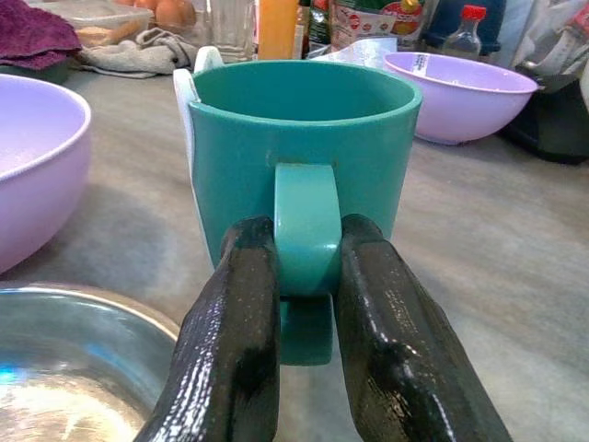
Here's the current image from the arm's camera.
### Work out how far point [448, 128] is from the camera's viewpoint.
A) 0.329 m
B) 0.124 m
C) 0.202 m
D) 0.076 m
A

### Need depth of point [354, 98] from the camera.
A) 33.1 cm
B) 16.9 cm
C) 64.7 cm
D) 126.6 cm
B

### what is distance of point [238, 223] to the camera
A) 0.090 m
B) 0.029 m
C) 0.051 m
A

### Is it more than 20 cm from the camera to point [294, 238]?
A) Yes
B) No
B

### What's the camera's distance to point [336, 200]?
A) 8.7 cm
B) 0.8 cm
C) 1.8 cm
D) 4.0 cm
A

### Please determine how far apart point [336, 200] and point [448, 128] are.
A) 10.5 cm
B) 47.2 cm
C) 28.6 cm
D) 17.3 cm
C

